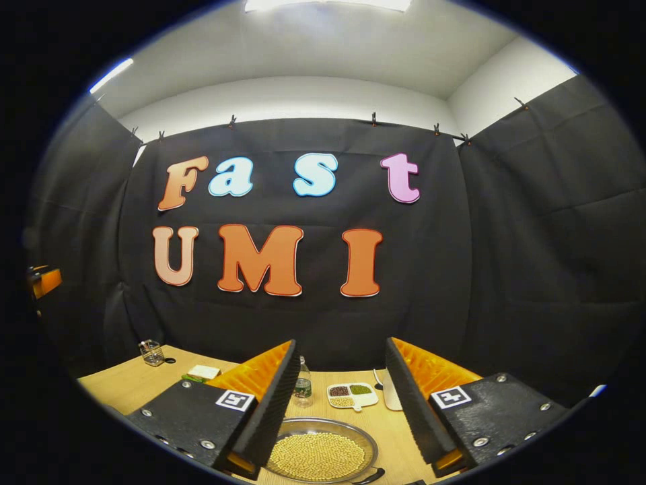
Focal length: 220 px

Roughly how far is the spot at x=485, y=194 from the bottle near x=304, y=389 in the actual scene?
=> About 46.3 inches.
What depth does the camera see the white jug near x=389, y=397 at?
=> About 17.0 inches.
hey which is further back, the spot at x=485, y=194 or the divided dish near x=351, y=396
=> The spot at x=485, y=194.
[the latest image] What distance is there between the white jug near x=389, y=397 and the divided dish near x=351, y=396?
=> About 5.8 inches.
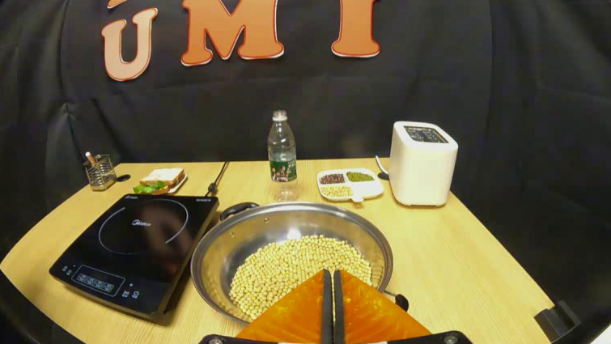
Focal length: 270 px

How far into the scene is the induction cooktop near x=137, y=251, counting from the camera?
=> About 14.0 inches.
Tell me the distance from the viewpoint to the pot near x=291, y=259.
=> About 15.1 inches.
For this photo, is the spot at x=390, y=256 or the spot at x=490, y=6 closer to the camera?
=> The spot at x=390, y=256.
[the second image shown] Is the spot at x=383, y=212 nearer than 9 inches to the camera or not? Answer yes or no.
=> No.
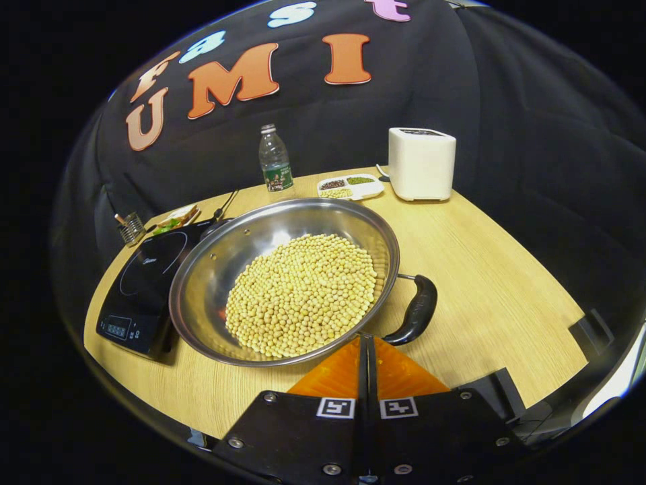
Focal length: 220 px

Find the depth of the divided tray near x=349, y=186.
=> About 20.5 inches.
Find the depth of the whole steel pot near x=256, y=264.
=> About 12.5 inches.
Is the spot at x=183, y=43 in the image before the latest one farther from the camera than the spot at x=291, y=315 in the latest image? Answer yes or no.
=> Yes.
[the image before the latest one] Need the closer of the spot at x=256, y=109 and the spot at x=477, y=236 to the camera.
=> The spot at x=477, y=236.
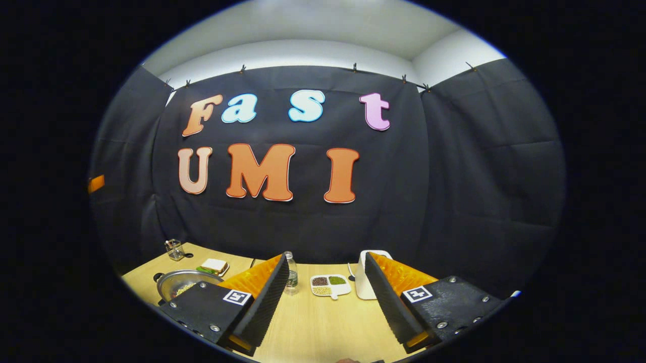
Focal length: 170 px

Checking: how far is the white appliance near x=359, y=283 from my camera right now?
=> About 19.1 inches.
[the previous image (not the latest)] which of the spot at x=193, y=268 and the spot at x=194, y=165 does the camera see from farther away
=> The spot at x=194, y=165.
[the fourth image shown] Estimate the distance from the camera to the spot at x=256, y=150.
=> About 31.2 inches.
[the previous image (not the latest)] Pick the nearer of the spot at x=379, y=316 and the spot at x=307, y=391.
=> The spot at x=307, y=391.
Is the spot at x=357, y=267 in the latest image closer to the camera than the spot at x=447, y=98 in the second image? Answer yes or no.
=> Yes.
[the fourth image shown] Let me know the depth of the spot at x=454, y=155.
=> About 26.3 inches.
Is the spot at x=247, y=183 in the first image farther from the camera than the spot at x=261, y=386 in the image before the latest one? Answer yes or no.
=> Yes.
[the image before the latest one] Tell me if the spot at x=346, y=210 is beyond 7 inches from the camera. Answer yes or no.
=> Yes.
